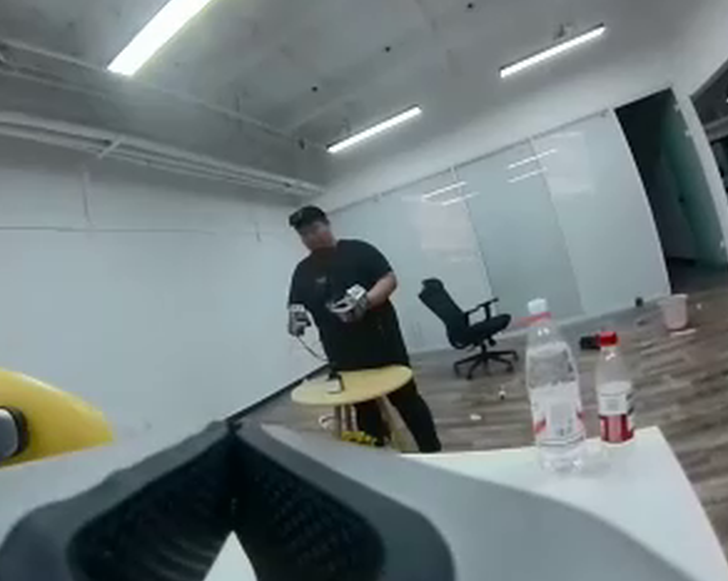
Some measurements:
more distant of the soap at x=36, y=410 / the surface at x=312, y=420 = surface at x=312, y=420
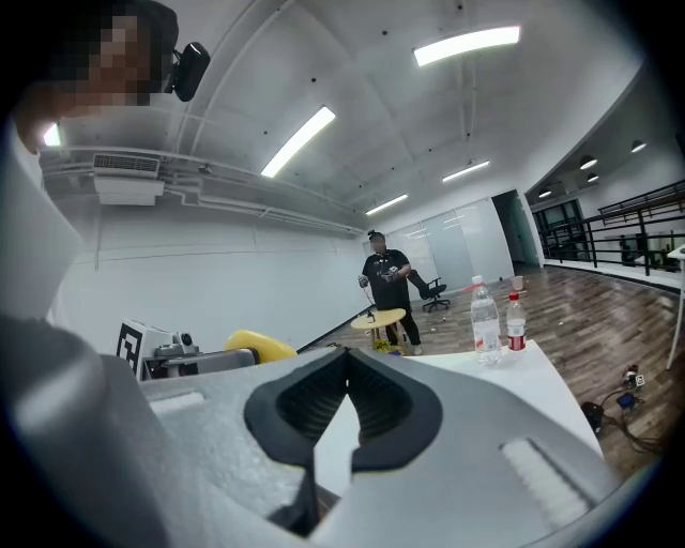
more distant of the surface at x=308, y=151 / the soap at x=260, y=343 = surface at x=308, y=151
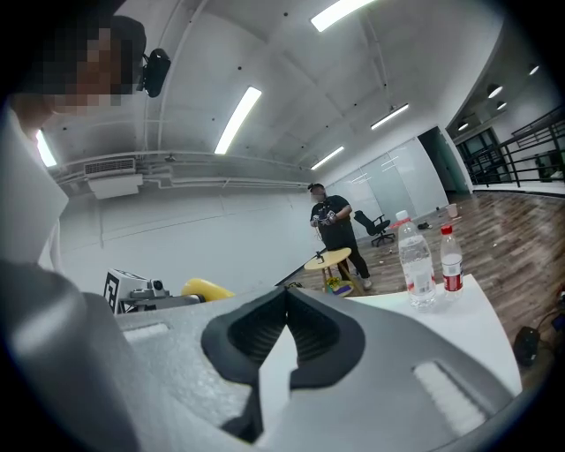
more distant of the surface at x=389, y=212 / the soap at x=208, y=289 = surface at x=389, y=212
